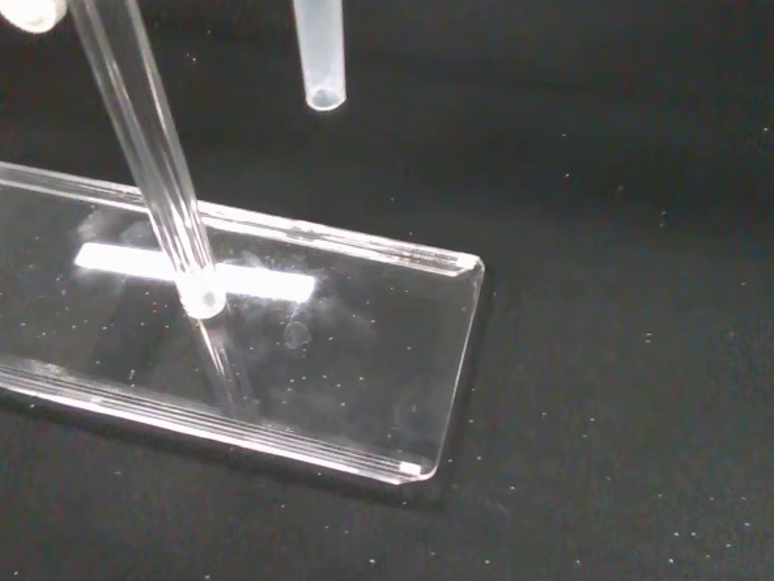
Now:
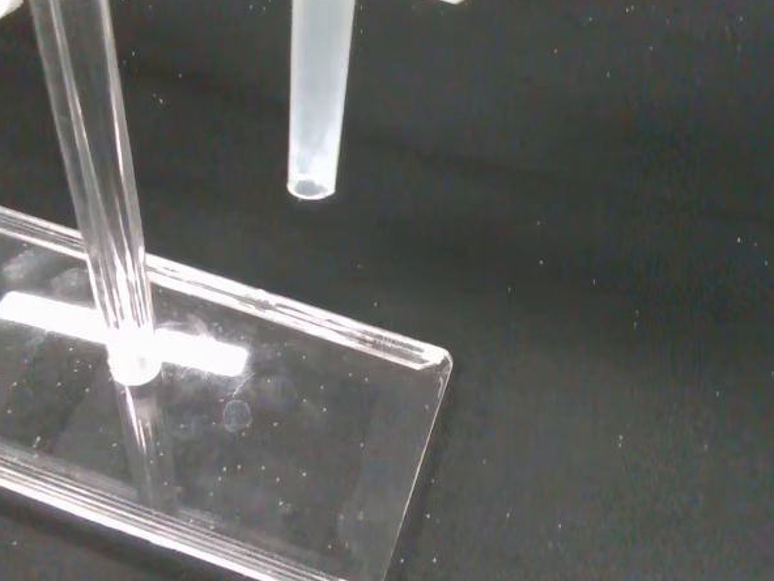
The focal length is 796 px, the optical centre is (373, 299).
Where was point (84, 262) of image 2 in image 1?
[146, 215]
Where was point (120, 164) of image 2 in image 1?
[165, 130]
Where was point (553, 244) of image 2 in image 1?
[574, 142]
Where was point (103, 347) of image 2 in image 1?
[175, 287]
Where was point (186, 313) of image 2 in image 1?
[240, 250]
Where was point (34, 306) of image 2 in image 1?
[111, 255]
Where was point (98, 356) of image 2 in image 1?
[171, 297]
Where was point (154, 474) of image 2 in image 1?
[233, 391]
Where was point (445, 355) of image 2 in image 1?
[477, 260]
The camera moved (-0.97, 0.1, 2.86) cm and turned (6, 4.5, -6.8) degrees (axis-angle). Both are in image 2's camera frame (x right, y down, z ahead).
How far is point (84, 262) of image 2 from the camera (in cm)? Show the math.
In image 1: (146, 215)
Lens distortion: small
Corrected for the turn = (146, 215) rotated by (-6, -4.5, 6.8) degrees = (86, 267)
Disparity in y = 267 - 262 = 5 px, too small to triangulate
Depth ≈ 29.4 cm
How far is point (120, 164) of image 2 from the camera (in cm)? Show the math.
In image 1: (165, 130)
Lens distortion: small
Corrected for the turn = (165, 130) rotated by (-6, -4.5, 6.8) degrees = (118, 185)
Disparity in y = 185 - 164 = 21 px
Pixels from centre = 185 - 299 = -114 px
Depth = (focal length * move down - pixels from centre * move ahead) / disparity = (796 * 0.1 - (-114) * 2.86) / 21 = (79.6 - (-326.04)) / 21 = 405.64 / 21 = 19.3 cm
